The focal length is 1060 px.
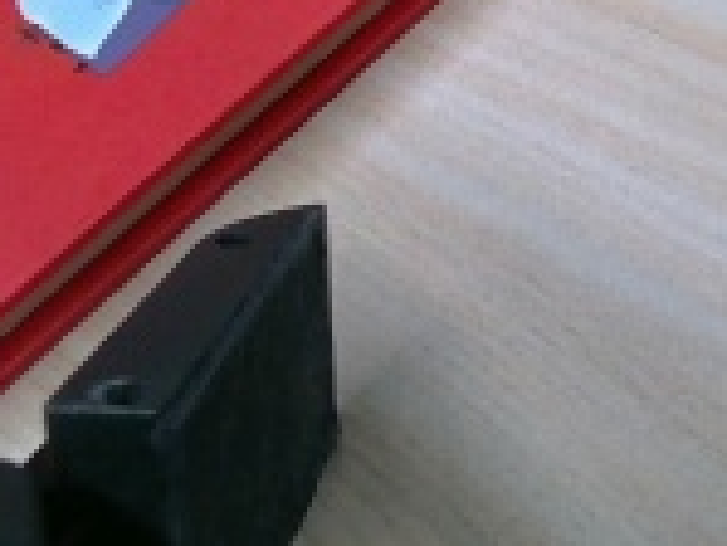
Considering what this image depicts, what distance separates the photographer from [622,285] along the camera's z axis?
0.361 feet

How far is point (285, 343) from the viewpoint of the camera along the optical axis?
0.081m

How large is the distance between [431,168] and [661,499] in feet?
0.146

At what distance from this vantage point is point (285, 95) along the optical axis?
126 mm

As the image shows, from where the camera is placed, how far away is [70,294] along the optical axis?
4.59 inches

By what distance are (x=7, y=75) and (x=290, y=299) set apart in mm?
56

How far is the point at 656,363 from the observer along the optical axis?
10.6 centimetres

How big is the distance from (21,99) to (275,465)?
5.9cm

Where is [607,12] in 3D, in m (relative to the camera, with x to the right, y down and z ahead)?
(0.030, -0.032, 0.127)

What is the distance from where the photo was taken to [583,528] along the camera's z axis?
0.100 meters

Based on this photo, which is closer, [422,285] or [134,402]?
[134,402]

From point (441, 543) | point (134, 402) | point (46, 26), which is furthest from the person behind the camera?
point (46, 26)

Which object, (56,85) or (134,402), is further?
(56,85)

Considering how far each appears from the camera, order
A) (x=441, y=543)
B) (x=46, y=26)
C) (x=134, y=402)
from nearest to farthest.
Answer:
1. (x=134, y=402)
2. (x=441, y=543)
3. (x=46, y=26)

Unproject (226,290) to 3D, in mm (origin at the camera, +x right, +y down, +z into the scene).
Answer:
(-9, 1, 77)

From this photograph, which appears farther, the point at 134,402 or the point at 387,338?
the point at 387,338

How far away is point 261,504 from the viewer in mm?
77

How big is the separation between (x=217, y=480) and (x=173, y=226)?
5.5 centimetres

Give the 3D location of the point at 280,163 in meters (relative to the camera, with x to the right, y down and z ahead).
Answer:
(-0.009, -0.013, 0.124)

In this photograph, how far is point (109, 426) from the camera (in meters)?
0.063

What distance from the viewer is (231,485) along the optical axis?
7.1 centimetres

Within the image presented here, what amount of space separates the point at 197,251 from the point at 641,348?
0.156 ft
